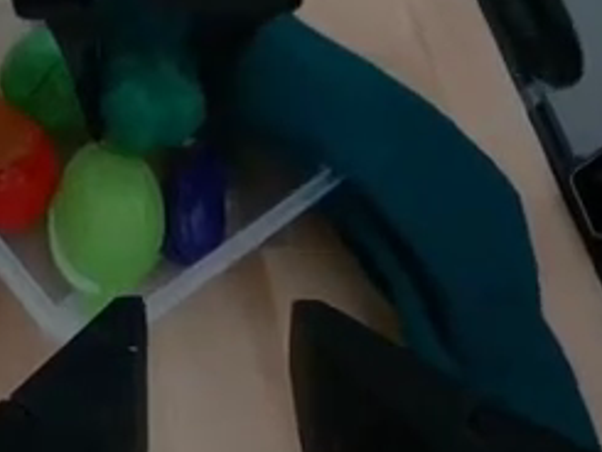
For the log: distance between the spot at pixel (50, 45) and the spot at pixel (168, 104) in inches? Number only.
3.4
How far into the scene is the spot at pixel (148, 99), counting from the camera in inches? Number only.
12.0
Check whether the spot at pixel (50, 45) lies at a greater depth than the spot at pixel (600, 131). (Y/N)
N
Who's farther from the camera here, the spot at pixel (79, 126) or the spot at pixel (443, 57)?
spot at pixel (443, 57)
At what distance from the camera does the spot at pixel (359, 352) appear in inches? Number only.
3.5
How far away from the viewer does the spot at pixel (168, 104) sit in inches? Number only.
12.1
